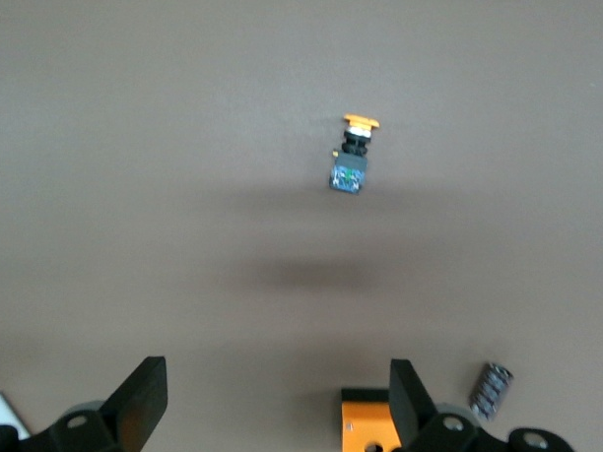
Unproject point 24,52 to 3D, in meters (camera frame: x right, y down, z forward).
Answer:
(-0.308, -0.193, 0.426)

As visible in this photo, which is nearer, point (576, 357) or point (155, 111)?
point (155, 111)

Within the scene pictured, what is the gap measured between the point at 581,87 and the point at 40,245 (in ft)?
2.13

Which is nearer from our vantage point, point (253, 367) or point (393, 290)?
point (393, 290)

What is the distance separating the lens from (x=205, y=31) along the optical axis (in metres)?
0.41

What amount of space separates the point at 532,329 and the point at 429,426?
440 millimetres

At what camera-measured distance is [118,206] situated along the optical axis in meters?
0.46

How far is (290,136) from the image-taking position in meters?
0.43

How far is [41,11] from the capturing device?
1.368ft

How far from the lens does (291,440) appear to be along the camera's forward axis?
50.7cm

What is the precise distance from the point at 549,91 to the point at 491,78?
0.07 metres

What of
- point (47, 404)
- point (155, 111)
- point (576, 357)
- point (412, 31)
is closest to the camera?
point (412, 31)

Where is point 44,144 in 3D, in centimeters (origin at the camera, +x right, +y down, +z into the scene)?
(-29.9, -9.5, 44.5)

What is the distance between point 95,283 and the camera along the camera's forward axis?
476mm

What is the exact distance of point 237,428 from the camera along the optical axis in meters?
0.51

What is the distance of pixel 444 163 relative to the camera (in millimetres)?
426

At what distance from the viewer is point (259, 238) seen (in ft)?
1.49

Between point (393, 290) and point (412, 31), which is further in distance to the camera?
point (393, 290)

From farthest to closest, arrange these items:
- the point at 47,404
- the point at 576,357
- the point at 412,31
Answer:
the point at 47,404 > the point at 576,357 > the point at 412,31

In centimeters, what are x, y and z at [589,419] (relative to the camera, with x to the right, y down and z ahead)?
(37.0, 24.8, 47.8)

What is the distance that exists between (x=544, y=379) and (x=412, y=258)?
23.6 centimetres

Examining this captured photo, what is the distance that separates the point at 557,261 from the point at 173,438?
1.778ft

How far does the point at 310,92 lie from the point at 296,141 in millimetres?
55
